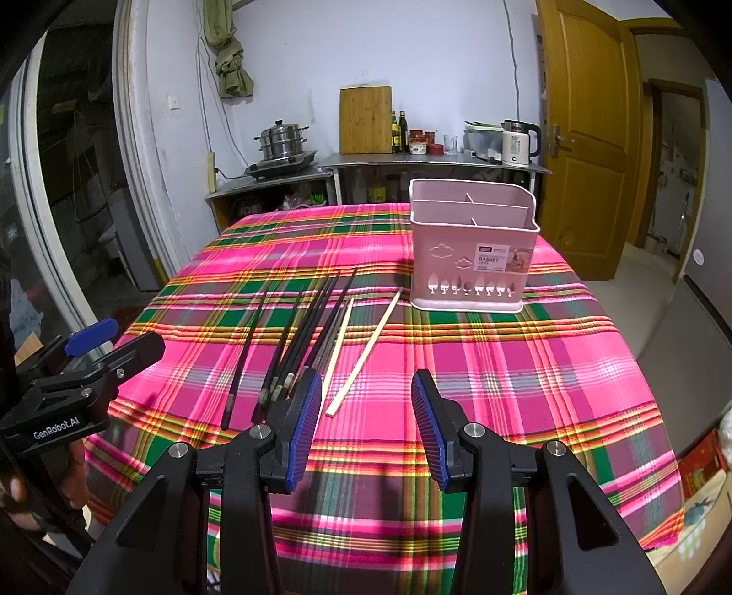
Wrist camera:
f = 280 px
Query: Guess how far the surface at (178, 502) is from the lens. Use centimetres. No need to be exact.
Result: 4 centimetres
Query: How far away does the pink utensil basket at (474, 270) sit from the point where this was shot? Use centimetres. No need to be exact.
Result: 30 centimetres
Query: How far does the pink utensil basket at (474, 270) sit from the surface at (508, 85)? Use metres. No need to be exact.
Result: 1.78 metres
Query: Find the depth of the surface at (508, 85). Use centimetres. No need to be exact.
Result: 117 centimetres
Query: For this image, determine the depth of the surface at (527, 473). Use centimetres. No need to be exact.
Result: 6 centimetres
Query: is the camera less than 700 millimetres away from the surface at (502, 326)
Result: yep
